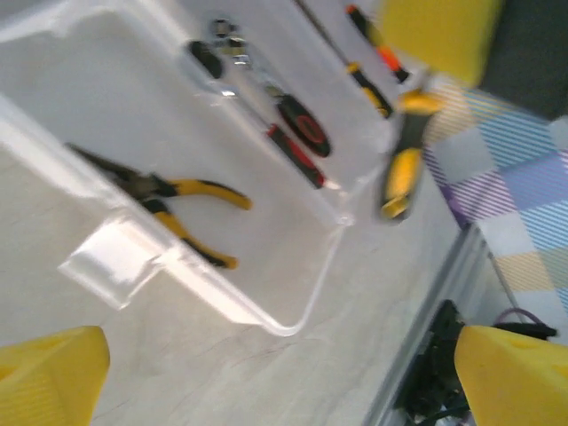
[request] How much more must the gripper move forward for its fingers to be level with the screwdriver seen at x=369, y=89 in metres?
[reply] 0.255 metres
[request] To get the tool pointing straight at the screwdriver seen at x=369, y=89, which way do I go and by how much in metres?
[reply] 0.080 metres to the right, 0.037 metres up
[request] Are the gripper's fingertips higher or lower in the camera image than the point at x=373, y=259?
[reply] lower
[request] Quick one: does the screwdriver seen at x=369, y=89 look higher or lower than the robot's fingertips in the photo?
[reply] higher
